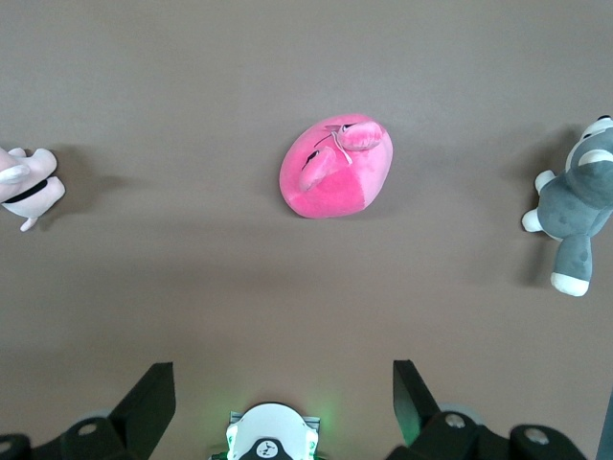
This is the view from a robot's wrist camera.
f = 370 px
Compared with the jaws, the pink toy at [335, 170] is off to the right.
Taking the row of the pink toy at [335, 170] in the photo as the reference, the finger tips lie below it.
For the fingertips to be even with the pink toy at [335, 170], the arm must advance 361mm.
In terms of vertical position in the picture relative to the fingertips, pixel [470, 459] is further down.
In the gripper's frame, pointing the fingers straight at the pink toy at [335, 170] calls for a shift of 51mm to the right and 103mm up.
